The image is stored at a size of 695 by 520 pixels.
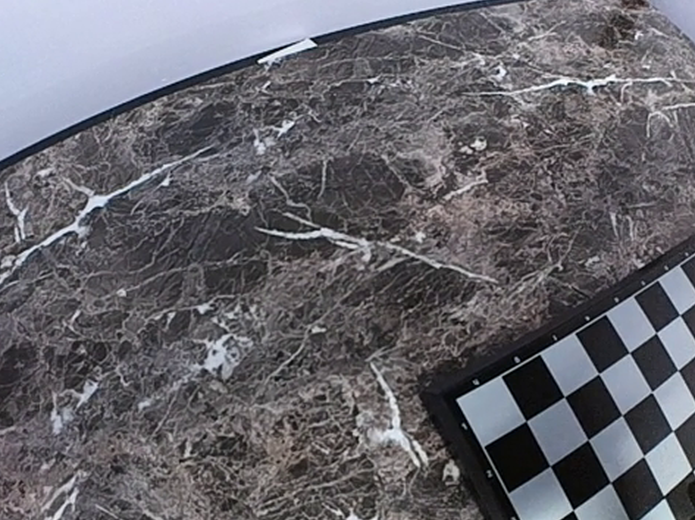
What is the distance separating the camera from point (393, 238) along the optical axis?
354 millimetres

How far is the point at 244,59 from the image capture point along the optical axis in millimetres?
461

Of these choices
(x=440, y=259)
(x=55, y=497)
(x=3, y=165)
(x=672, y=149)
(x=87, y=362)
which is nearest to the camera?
(x=55, y=497)

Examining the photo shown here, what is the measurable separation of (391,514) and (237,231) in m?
0.214

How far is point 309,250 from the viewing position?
0.345 meters

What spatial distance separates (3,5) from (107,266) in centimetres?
22.4

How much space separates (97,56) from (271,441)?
0.343 metres

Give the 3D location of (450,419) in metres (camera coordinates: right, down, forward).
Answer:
(0.060, 0.092, 0.279)

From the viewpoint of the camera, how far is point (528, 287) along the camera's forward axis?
34.2 centimetres

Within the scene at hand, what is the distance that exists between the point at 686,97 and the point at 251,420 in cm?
56.7

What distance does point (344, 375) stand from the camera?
305 mm

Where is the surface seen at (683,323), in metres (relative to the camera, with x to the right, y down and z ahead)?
(0.252, 0.043, 0.317)

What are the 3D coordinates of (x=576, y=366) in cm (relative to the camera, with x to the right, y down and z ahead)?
(14.8, 6.6, 29.7)

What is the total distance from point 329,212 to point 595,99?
305 millimetres

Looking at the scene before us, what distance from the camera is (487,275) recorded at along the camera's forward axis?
13.58 inches

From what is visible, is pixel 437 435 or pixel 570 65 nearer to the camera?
pixel 437 435

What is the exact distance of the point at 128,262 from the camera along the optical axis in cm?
33.3

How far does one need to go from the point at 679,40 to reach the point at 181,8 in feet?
2.021

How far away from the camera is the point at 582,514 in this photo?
252 millimetres

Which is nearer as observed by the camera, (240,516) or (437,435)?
(240,516)

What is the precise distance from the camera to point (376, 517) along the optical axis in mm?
264

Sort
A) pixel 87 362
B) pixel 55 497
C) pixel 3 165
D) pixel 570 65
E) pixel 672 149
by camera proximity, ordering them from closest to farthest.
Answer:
pixel 55 497 < pixel 87 362 < pixel 3 165 < pixel 672 149 < pixel 570 65

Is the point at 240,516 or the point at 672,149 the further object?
the point at 672,149
